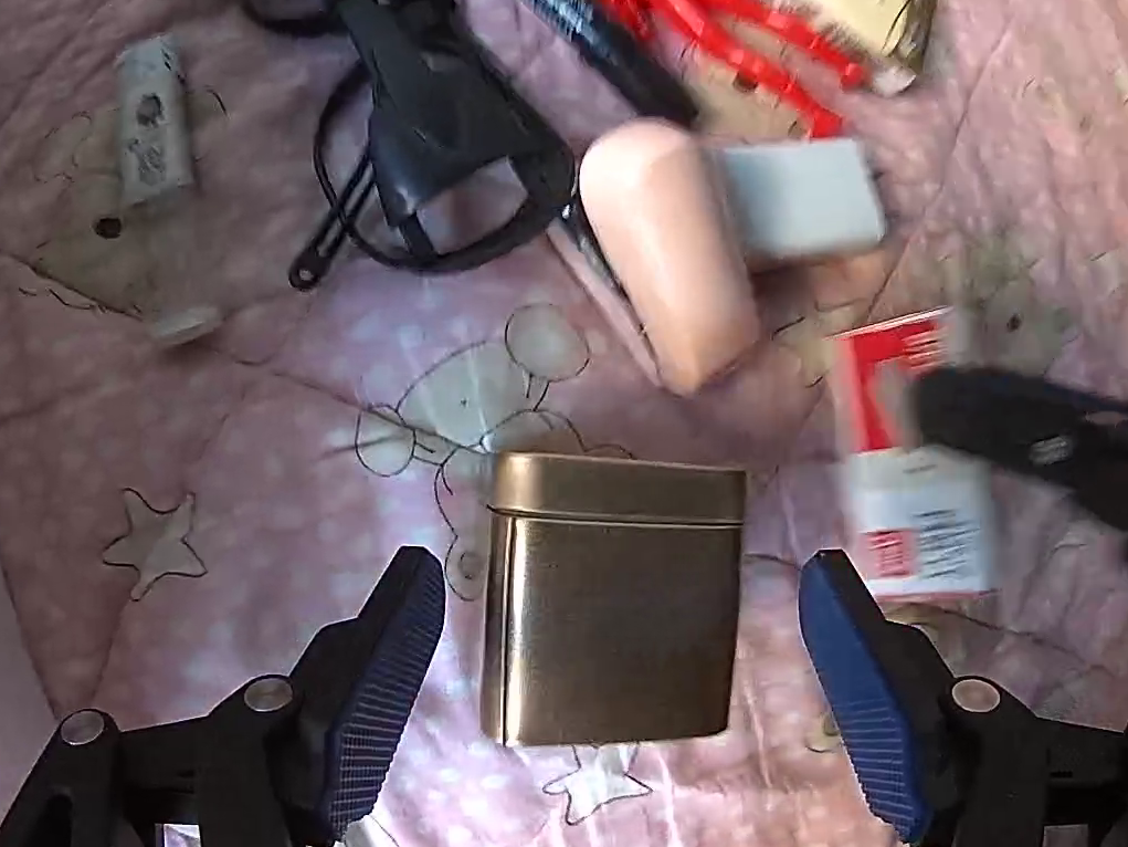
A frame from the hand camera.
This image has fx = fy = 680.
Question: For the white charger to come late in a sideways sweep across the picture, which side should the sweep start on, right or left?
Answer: left

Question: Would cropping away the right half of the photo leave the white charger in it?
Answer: no

